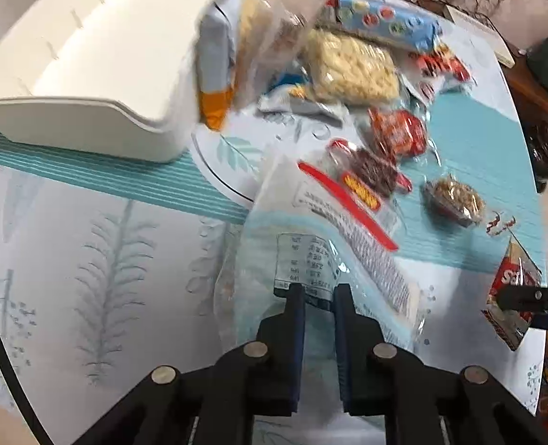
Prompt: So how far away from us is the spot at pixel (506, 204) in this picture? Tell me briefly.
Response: Maybe 254mm.

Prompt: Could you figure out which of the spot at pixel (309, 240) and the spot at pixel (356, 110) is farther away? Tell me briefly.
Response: The spot at pixel (356, 110) lies farther out.

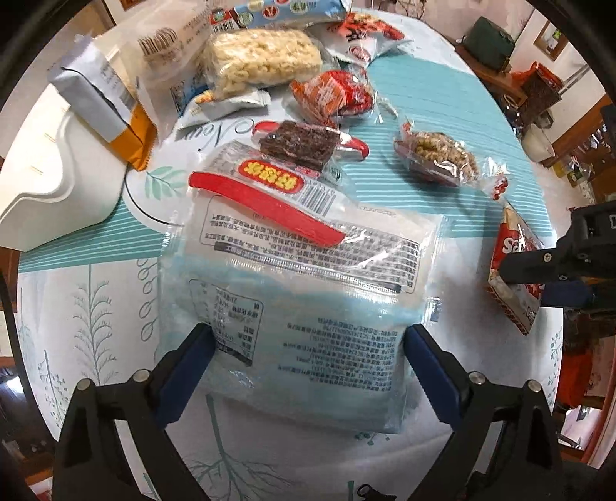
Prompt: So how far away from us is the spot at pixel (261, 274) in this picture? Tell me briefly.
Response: Maybe 91mm.

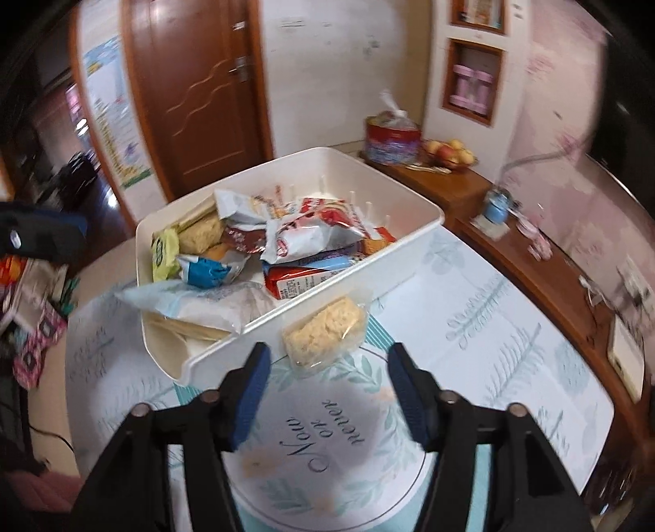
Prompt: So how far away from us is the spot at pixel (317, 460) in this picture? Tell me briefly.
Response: Maybe 176mm.

